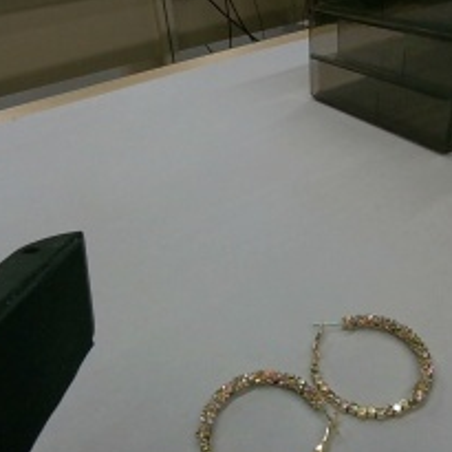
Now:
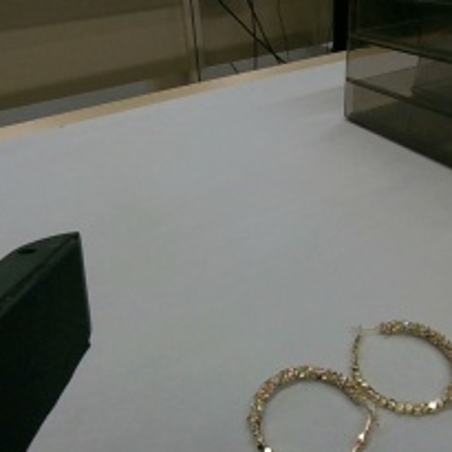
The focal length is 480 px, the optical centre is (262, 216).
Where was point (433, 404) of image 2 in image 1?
[398, 406]
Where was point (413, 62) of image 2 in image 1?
[380, 36]
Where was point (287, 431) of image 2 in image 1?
[240, 445]
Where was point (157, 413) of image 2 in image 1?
[99, 432]
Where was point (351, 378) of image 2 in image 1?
[310, 381]
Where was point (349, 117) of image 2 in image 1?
[316, 96]
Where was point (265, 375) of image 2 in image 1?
[218, 383]
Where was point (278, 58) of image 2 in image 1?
[254, 38]
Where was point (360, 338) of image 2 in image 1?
[321, 336]
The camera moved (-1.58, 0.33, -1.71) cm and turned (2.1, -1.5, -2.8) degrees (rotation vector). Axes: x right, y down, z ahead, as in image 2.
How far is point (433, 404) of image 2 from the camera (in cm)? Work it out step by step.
Same point in image 1: (398, 406)
Lens distortion: small
With the camera's turn undone = (398, 406) rotated by (-2.1, 1.5, 2.8) degrees = (404, 435)
Shift in y = 435 - 404 = 31 px
Pixels from centre = 435 - 216 = 219 px
Depth = (focal length * move down - pixels from centre * move ahead) / shift = (480 * 0.33 - 219 * (-1.71)) / 31 = (158.4 - (-374.49)) / 31 = 532.89 / 31 = 17.2 cm
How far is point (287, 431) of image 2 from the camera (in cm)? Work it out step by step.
Same point in image 1: (240, 445)
Lens distortion: small
With the camera's turn undone = (240, 445) rotated by (-2.1, 1.5, 2.8) degrees = (241, 466)
Shift in x = 241 - 287 = -46 px
Pixels from centre = 241 - 262 = -21 px
Depth = (focal length * move right - pixels from centre * move ahead) / shift = (480 * (-1.58) - (-21) * (-1.71)) / (-46) = (-758.4 - 35.91) / (-46) = -794.31 / (-46) = 17.3 cm
